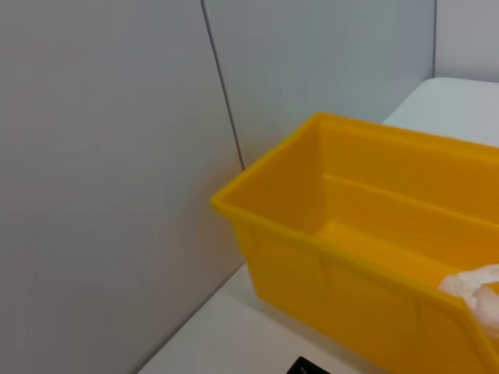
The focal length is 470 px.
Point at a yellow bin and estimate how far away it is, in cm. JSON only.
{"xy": [354, 216], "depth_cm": 44.1}
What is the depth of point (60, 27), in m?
0.265
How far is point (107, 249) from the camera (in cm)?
32.9
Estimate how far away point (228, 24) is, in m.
0.362
